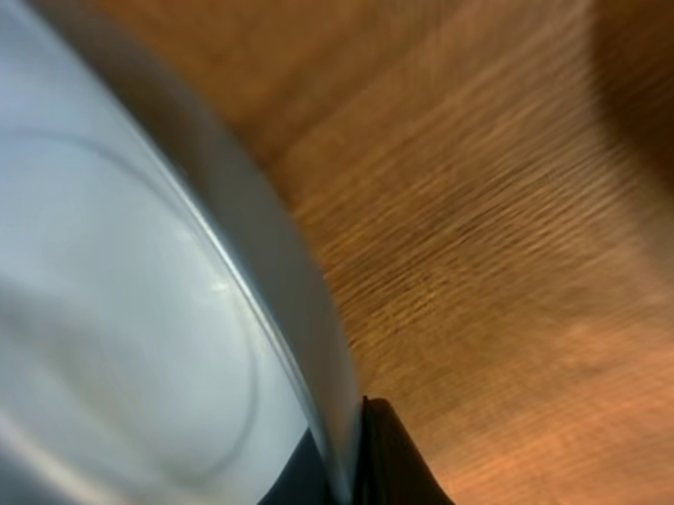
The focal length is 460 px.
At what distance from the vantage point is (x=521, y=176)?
10.9 centimetres

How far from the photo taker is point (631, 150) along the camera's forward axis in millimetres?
102

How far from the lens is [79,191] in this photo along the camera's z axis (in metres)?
0.117

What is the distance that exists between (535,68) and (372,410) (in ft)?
0.272

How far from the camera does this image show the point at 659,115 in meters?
0.099

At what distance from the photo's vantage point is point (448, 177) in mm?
113

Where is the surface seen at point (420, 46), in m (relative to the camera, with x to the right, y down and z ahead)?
(0.020, -0.048, 0.105)

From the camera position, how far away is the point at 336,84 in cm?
11.1

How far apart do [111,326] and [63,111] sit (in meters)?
0.056

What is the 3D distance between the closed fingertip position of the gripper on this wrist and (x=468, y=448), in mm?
62

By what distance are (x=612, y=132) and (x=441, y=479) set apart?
114 mm

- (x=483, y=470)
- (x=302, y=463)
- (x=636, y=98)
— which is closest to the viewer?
(x=302, y=463)

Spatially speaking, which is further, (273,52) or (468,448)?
(468,448)

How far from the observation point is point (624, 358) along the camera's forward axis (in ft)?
0.391

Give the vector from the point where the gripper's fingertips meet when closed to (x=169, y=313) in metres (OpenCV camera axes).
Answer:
(-0.049, -0.019, 0.026)

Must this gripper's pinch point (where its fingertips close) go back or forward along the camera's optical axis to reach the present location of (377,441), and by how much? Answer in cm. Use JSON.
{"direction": "back", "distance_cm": 2.3}

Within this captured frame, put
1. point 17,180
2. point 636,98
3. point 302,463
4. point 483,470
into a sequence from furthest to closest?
point 483,470 > point 17,180 > point 636,98 > point 302,463

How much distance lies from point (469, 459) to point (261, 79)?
0.126 m

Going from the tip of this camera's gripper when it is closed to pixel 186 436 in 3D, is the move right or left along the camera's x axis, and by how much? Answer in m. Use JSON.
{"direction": "left", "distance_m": 0.047}

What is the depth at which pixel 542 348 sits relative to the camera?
12.3cm

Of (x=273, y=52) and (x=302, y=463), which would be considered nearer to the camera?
(x=302, y=463)

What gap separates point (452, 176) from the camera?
0.370 feet

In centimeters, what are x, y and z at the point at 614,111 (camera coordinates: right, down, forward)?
(6.4, -3.2, 10.0)

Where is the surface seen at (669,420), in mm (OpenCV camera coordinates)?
(94, 47, 122)

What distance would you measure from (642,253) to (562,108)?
0.042 m

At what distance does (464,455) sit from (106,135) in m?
0.134

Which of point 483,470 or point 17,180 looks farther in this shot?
point 483,470
